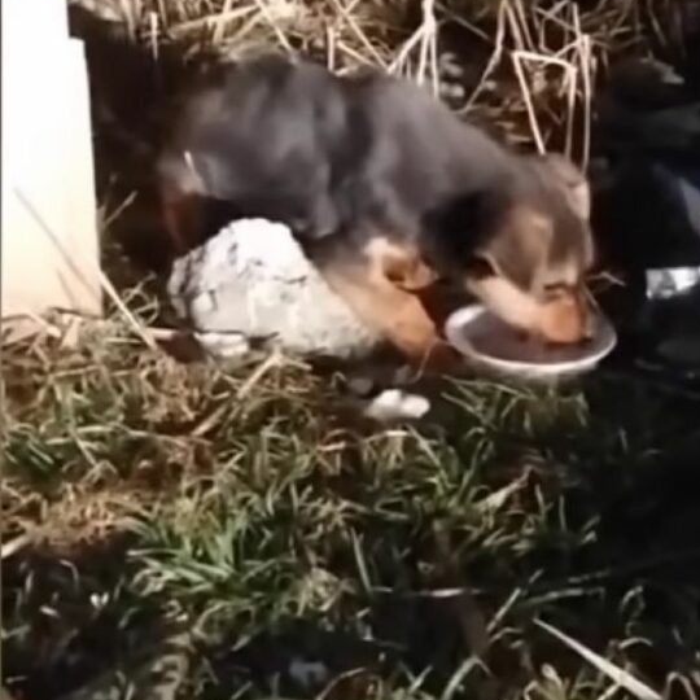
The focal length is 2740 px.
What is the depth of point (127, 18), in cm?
294.9
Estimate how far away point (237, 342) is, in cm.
296.2
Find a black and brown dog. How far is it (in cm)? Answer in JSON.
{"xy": [384, 195], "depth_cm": 297.4}
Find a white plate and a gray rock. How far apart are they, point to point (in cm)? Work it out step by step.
White plate: at (536, 355), depth ~ 299.0 cm
Gray rock: at (263, 297), depth ~ 296.5 cm
Difference in the image plane ~ 30.3 cm
Depth difference = 299.0 - 296.5 = 2.5 cm
Distance = sqrt(difference in the image plane**2 + depth difference**2) = sqrt(30.3**2 + 2.5**2) = 30.4 cm
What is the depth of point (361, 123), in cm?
297.0
